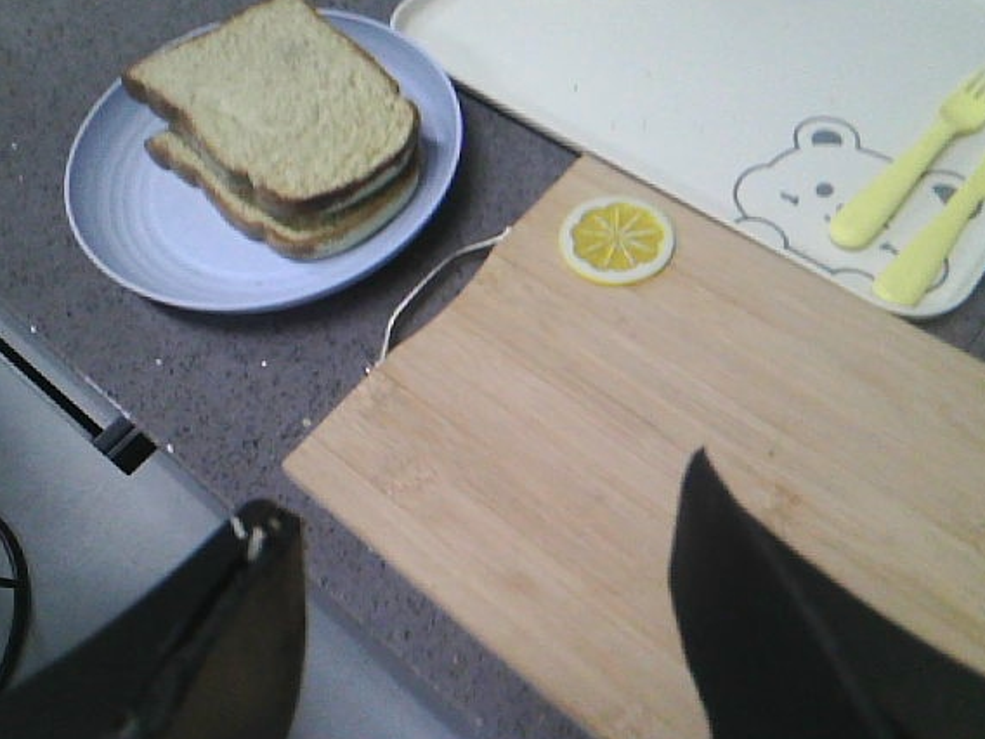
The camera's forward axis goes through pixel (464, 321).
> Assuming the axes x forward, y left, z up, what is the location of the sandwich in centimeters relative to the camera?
(45.0, 9.0, 10.1)
